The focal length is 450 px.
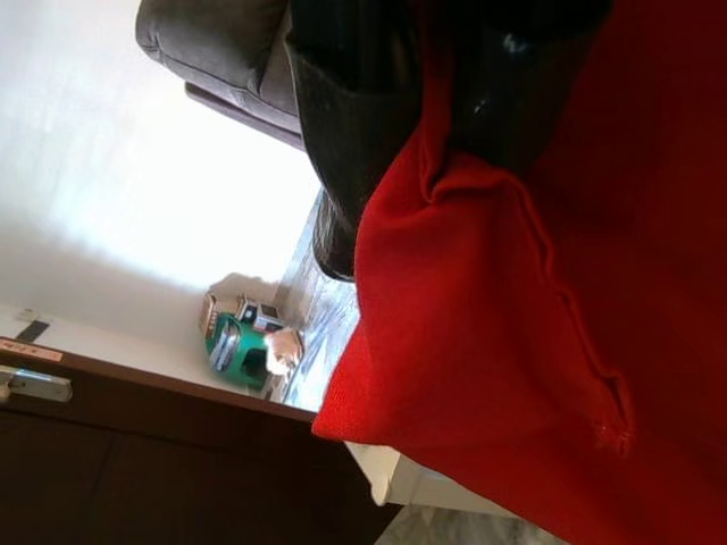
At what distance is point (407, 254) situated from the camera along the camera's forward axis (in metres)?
0.060

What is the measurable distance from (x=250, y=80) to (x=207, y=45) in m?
0.088

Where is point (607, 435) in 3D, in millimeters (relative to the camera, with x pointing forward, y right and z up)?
(68, 37, -25)

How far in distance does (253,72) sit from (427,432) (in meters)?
0.831

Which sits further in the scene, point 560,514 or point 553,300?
point 560,514

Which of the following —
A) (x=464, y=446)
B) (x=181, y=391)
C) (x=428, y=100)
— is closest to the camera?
(x=428, y=100)

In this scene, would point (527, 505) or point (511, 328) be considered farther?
point (527, 505)

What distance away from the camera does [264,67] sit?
2.553ft

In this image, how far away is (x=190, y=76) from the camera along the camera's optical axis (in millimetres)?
822

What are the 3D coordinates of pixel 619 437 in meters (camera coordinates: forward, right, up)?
(0.067, 0.038, -0.025)

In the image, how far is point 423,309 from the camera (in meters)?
0.061

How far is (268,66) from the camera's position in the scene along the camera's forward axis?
776mm

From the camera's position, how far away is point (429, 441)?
0.074 meters

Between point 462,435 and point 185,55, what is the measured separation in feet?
2.910

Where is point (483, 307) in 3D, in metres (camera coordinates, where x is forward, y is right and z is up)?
(0.059, 0.016, -0.004)

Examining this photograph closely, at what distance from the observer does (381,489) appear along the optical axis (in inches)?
29.42

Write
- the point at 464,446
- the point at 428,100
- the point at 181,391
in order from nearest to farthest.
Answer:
the point at 428,100, the point at 464,446, the point at 181,391

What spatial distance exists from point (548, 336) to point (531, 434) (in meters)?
0.023

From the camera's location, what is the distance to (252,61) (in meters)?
0.773

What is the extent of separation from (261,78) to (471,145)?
2.696 feet

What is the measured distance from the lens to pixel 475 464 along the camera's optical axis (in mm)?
84

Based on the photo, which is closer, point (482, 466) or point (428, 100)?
point (428, 100)

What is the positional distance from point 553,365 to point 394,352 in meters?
0.022
